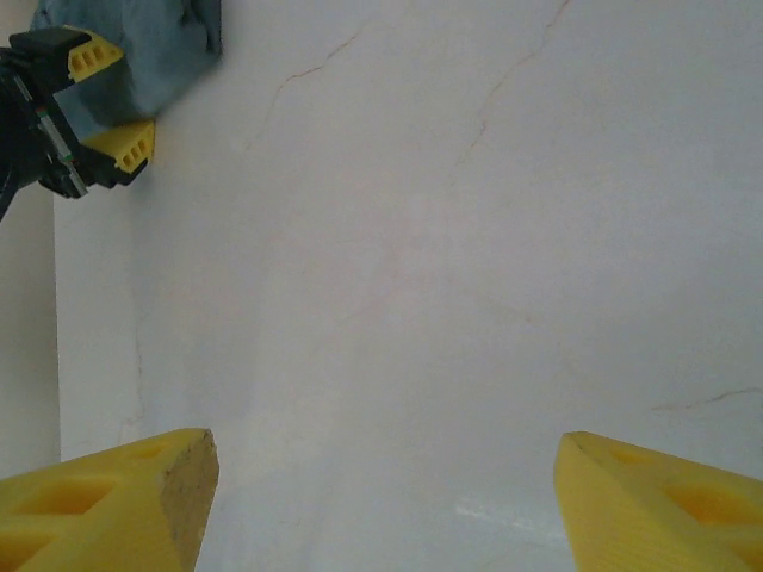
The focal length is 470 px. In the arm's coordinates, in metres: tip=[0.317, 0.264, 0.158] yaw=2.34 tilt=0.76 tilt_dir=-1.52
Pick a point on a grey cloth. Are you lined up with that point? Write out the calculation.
Grey cloth: pixel (171, 41)
Spot straight below the gripper: (571, 363)
Error right in the image ≈ -0.267 m
Error up in the image ≈ 0.214 m
Image right, in the arm's axes = (cos(yaw), sin(yaw)) = (cos(2.34), sin(2.34)) = (-0.696, 0.718)
Image up, in the arm's axes = (-sin(yaw), cos(yaw)) = (-0.718, -0.696)
Move = error right × image right + error up × image up = -0.267 × (-0.696, 0.718) + 0.214 × (-0.718, -0.696) = (0.032, -0.341) m
New position = tip + move = (0.317, 0.264) + (0.032, -0.341) = (0.349, -0.077) m
Length of the move = √(0.032² + (-0.341)²) = 0.342 m
Lined up (within 0.02 m)? 0.342 ≥ 0.02, so no
